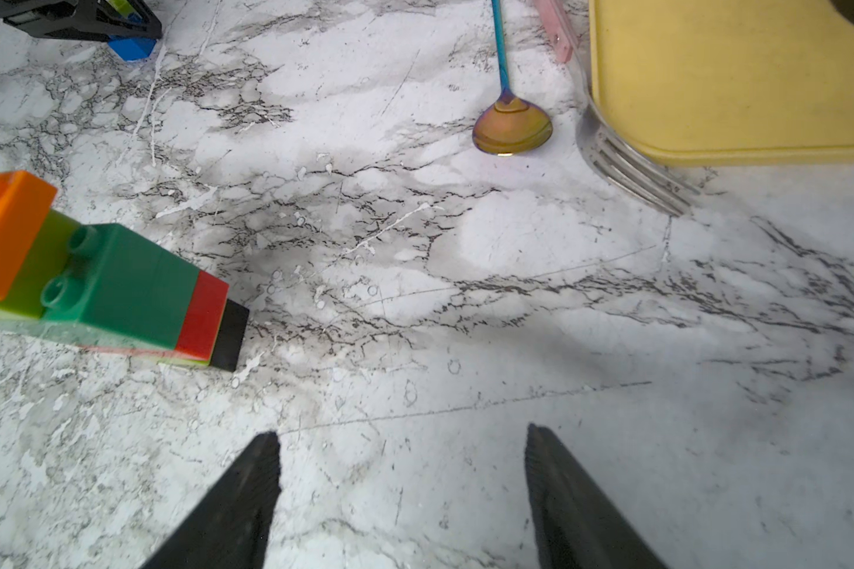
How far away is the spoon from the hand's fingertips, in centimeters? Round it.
Roughly 15 centimeters.

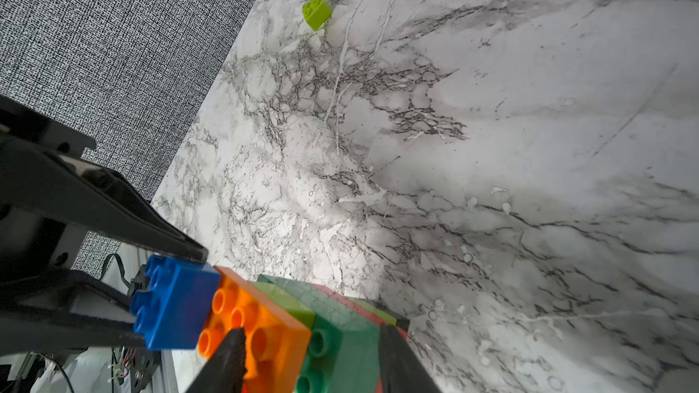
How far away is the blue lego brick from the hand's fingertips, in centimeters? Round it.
Roughly 6 centimeters.

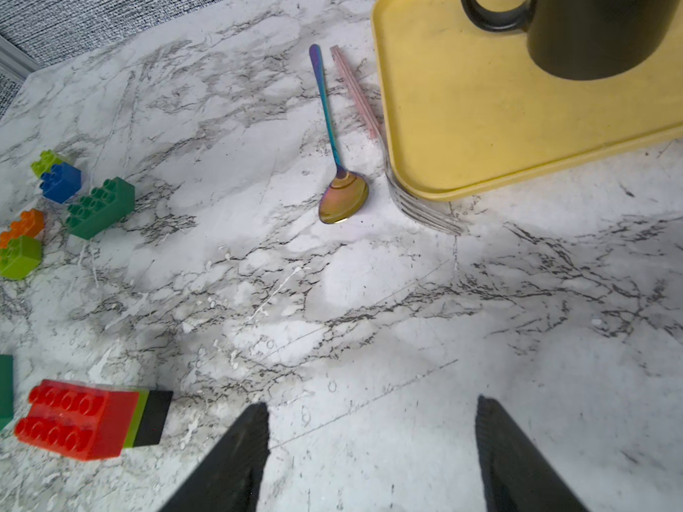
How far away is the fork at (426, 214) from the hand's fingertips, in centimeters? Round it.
Roughly 14 centimeters.

